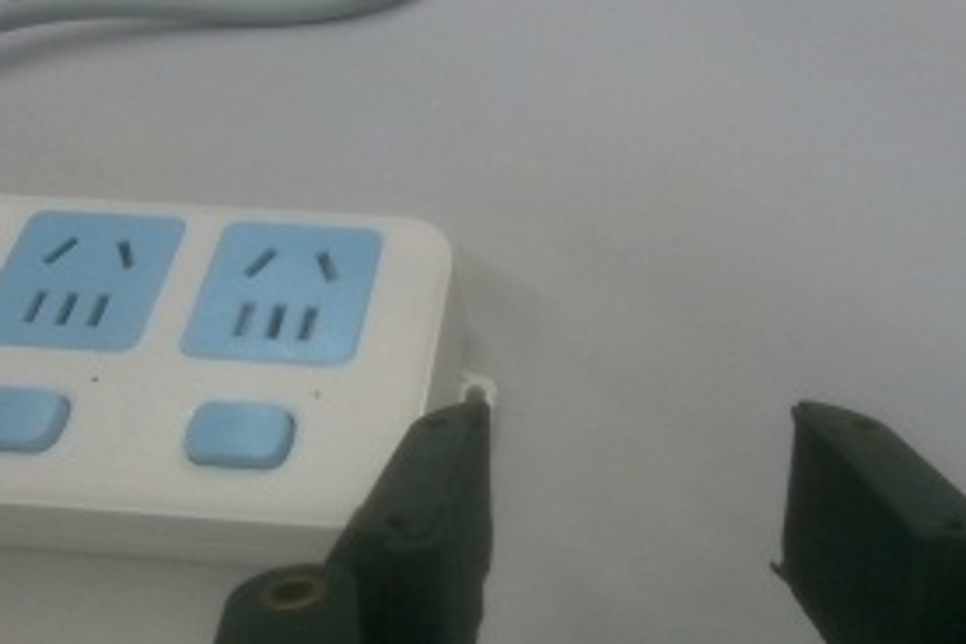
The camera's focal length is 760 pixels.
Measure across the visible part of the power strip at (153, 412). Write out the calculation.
Physical size ≈ 7.3 cm
Opposite edges: (145, 553), (165, 207)
Size in pixels = √((165 − 145)² + (553 − 207)²) = 347 px
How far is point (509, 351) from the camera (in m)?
0.182
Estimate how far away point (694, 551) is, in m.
0.160
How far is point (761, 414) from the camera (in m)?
0.175
